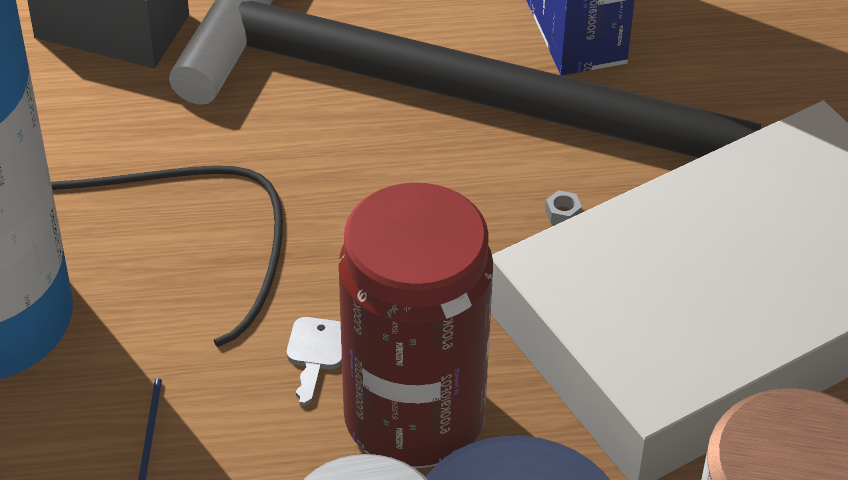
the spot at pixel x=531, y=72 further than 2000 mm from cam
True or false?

False

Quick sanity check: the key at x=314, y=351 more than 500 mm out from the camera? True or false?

True

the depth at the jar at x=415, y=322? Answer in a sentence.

The jar at x=415, y=322 sits about 825 mm away.

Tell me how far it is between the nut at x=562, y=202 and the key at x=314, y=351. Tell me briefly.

Somewhere around 157 mm.

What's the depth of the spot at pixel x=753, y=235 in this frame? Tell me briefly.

Roughly 952 mm from the viewpoint.

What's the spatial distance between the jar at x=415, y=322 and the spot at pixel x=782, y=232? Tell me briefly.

220 mm or so.

